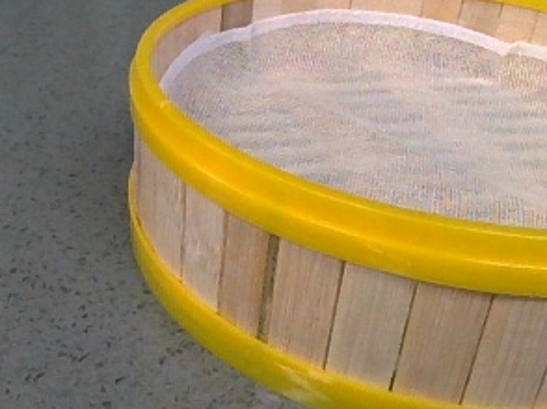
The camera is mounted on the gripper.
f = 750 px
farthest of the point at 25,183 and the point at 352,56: The point at 352,56
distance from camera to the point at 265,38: 33.7 cm
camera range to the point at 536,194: 26.8 cm
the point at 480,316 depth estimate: 18.0 cm
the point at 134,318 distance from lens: 23.2 cm
